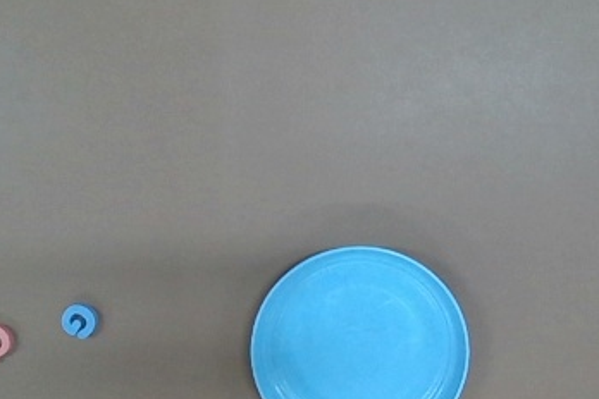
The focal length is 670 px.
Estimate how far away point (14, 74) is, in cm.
59.1
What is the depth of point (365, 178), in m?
0.601
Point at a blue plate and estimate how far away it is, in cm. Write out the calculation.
Position in the image: (360, 339)
Endpoints: (252, 350), (469, 350)
Size in pixels = 469 − 252 = 217 px
True size ≈ 19.7 cm
Depth = focal length × true size / size in pixels = 670 × 19.7 / 217 = 60.8 cm
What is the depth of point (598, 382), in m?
0.629
